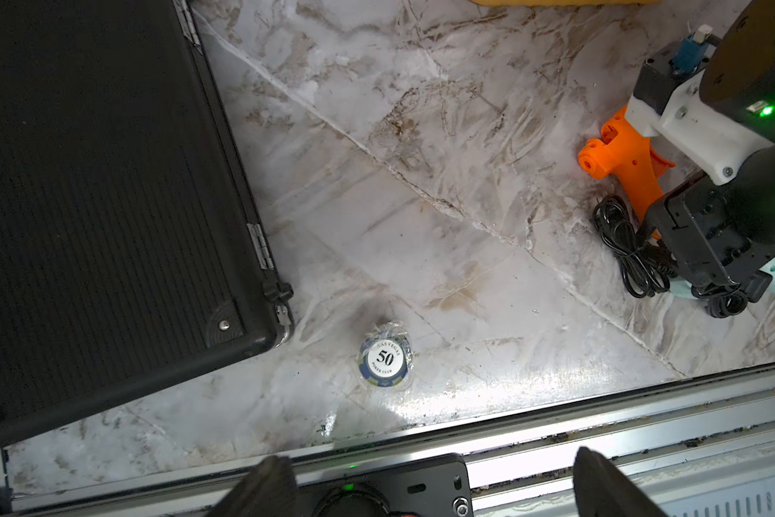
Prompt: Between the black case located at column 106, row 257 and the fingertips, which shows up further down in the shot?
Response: The fingertips.

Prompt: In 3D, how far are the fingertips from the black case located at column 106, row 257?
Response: 0.244 m.

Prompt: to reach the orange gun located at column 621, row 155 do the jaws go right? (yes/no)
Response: Yes.

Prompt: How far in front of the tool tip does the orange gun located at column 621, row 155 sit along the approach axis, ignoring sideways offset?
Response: 0.244 m.

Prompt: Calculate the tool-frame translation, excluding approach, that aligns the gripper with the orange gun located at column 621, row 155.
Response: 0.160 m to the right, 0.038 m up.

